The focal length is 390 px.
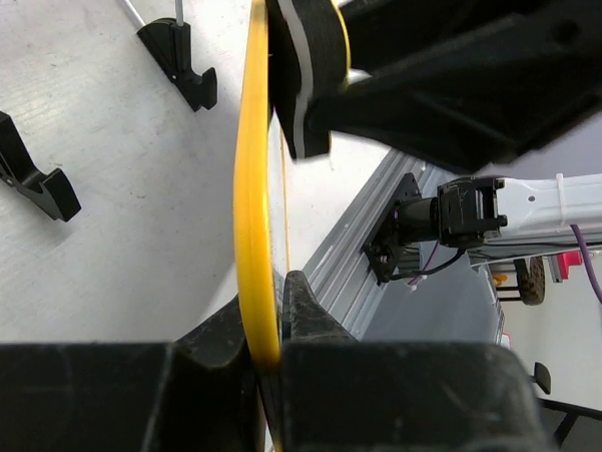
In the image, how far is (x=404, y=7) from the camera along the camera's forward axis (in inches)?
5.85

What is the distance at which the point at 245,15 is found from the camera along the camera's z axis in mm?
394

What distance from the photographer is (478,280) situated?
0.89 meters

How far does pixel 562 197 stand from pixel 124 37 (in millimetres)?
463

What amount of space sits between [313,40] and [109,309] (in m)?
0.22

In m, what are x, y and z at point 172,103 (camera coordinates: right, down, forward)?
(-0.103, -0.098, 0.315)

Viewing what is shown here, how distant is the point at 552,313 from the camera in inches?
98.57

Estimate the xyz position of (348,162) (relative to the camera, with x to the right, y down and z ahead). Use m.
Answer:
(0.061, -0.081, 0.512)

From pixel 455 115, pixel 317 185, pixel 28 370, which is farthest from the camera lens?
pixel 317 185

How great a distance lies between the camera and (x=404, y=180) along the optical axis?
61.9cm

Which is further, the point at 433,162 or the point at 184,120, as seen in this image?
the point at 184,120

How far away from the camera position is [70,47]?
0.26 metres

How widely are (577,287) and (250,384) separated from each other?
9.973 ft

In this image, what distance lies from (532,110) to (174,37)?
248mm

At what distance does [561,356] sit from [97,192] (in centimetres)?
278.4

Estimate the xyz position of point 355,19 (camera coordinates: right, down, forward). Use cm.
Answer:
(2.0, -7.7, 14.8)

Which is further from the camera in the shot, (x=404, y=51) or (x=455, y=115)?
(x=404, y=51)

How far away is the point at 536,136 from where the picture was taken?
0.500ft

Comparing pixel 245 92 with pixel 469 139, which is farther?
pixel 469 139

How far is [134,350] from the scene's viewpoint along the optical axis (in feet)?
0.11

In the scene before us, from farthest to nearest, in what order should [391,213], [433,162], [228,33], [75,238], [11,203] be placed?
[391,213] > [228,33] > [75,238] > [11,203] > [433,162]

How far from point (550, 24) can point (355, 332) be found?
1.341 feet

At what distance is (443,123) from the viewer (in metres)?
0.15
